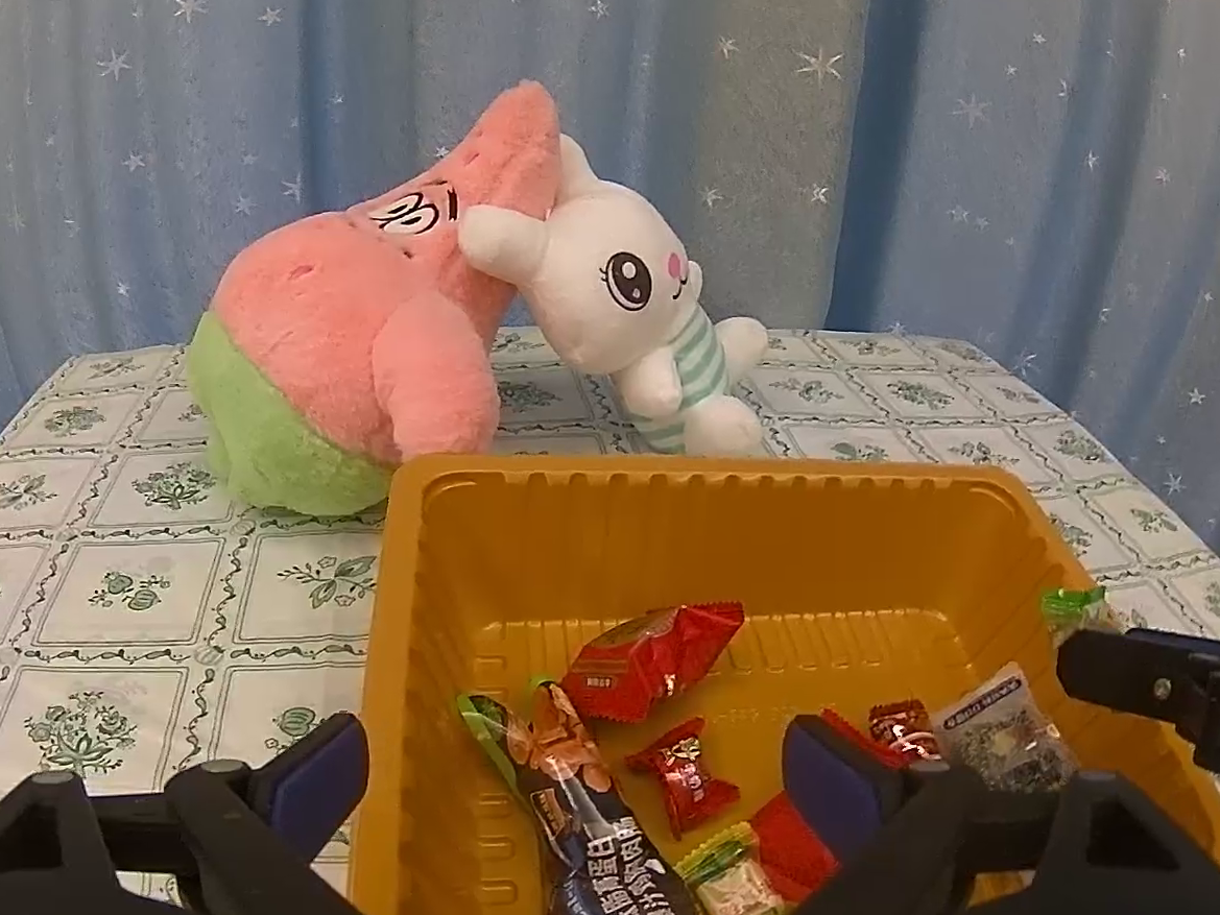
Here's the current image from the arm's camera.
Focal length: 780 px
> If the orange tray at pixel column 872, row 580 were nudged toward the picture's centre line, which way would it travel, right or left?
Left.
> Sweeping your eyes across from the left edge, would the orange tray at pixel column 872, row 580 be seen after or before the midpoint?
After.
